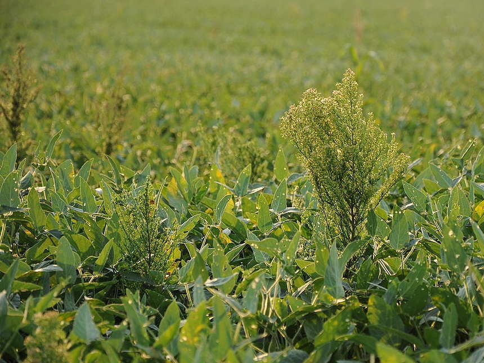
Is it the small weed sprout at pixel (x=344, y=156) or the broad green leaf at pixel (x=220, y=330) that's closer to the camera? broad green leaf
